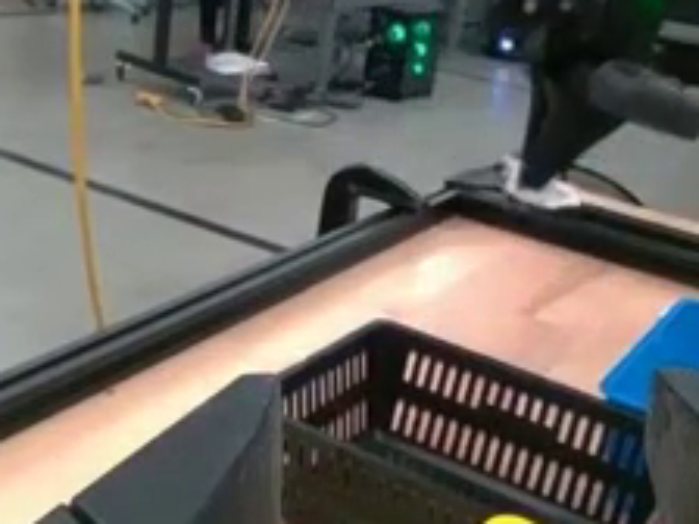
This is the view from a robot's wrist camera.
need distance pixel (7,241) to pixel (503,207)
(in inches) 82.7 inches.
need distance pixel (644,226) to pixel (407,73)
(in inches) 154.3 inches.
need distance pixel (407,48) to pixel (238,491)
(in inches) 182.0 inches.
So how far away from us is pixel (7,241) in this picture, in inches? 104.4 inches.
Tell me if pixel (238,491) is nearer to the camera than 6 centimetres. No.
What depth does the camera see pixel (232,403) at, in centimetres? 9.8 centimetres.
